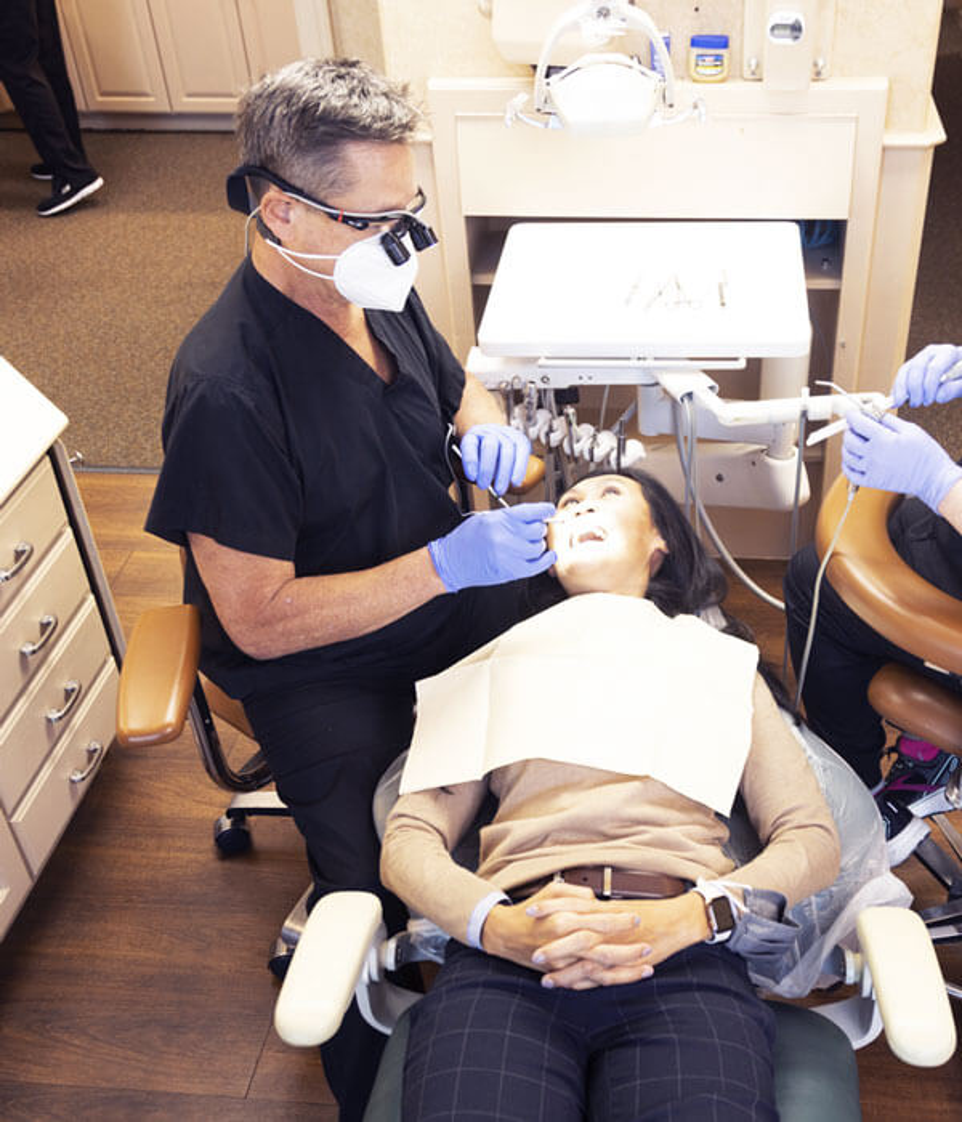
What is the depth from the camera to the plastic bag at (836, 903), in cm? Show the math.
Opposite edges: (883, 824), (747, 966)
Real size across the view ≈ 20.0 cm
Size in pixels = sqrt((883 - 747)^2 + (966 - 824)^2) = 197 px
Focal length ≈ 1270 px
Depth = focal length * real size / size in pixels = 1270 * 20.0 / 197 = 128.9 cm
